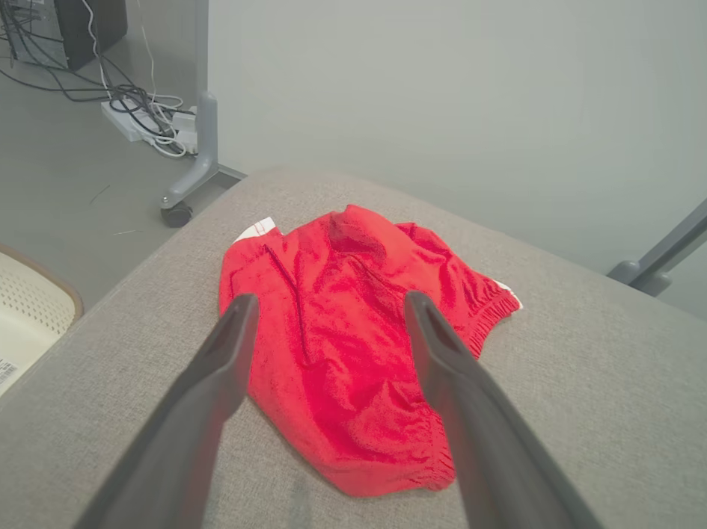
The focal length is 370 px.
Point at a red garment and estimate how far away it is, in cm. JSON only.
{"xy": [352, 343], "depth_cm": 25.3}
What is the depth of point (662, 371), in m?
0.32
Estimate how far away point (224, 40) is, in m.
0.73
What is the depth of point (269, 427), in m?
0.23
